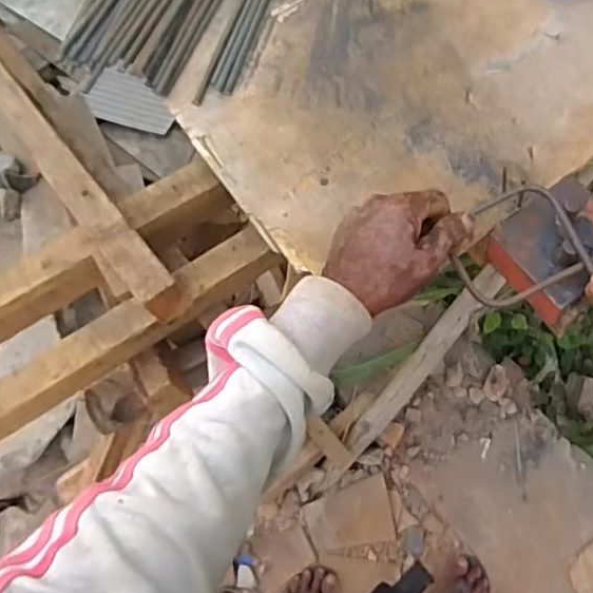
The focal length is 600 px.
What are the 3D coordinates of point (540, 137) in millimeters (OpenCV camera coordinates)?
(231, -150, 524)

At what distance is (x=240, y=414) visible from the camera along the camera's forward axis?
1.291ft

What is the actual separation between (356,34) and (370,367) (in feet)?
3.138

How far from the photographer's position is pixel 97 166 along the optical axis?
0.766m

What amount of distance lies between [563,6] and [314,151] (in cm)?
30.9

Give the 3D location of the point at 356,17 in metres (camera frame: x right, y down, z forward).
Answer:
(0.064, -0.296, 0.610)

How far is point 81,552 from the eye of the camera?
366 mm

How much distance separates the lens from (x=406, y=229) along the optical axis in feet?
1.416

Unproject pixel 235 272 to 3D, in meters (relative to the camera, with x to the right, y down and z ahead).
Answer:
(-0.052, -0.027, 0.618)

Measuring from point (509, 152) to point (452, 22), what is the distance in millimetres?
168

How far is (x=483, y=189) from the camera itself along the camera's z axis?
518 millimetres

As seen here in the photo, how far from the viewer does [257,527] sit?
1.413 metres

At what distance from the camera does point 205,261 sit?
2.032 ft

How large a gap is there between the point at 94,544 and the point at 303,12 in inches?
20.21

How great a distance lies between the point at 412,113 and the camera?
1.830 feet

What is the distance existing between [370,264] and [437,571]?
3.647ft

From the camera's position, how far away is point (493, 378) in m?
1.420

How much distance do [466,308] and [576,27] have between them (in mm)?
722
